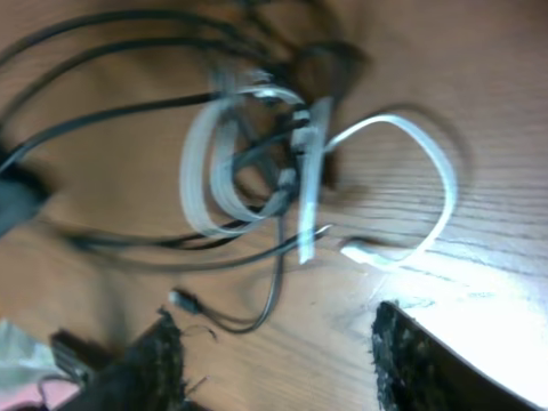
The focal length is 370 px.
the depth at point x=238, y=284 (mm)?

327 mm

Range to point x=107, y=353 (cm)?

53.1 cm

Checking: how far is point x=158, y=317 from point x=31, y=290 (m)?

0.394 m

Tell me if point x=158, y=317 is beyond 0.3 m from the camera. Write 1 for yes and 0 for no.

1

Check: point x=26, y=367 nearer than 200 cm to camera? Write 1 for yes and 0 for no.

1

